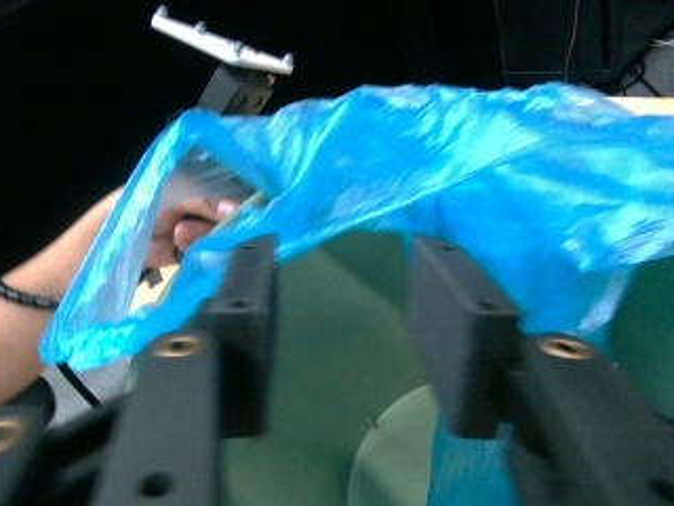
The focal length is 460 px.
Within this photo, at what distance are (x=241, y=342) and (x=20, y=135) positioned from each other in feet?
4.033

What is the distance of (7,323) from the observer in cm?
35.1

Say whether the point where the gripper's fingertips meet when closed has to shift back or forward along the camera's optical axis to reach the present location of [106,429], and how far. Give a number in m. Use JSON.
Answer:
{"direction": "back", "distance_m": 0.046}

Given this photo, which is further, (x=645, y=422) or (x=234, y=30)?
(x=234, y=30)

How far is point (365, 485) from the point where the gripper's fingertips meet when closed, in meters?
0.252

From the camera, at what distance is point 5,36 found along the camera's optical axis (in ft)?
3.060

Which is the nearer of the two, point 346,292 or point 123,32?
point 346,292

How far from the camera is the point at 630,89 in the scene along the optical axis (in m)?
1.631

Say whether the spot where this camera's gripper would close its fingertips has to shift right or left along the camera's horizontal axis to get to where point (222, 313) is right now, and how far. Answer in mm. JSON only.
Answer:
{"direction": "left", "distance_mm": 19}

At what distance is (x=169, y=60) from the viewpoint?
1.157 m

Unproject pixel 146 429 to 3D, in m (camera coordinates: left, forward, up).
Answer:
(0.023, 0.053, -0.021)

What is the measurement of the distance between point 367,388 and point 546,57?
159.7cm

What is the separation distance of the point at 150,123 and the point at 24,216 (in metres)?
0.401

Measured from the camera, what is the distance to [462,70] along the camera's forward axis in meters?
1.745

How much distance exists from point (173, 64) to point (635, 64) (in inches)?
61.81

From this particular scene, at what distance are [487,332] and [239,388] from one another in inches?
1.73

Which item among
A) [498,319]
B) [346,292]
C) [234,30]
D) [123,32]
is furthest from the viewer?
[234,30]

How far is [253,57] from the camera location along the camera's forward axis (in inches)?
11.18

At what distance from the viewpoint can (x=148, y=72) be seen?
113.8 centimetres

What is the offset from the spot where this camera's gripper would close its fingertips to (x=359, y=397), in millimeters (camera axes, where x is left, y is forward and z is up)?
(-16, 218, -95)

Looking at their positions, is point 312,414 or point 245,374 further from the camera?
point 312,414

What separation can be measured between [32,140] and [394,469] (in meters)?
1.138

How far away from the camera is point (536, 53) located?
158.6 centimetres

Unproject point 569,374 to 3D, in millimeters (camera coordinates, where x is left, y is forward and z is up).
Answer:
(-33, 68, -17)

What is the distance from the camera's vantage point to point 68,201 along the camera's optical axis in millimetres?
1142

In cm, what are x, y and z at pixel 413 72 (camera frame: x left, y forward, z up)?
(-27.3, 167.5, 64.9)

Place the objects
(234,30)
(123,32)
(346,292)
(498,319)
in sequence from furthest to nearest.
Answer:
(234,30) > (123,32) > (346,292) > (498,319)
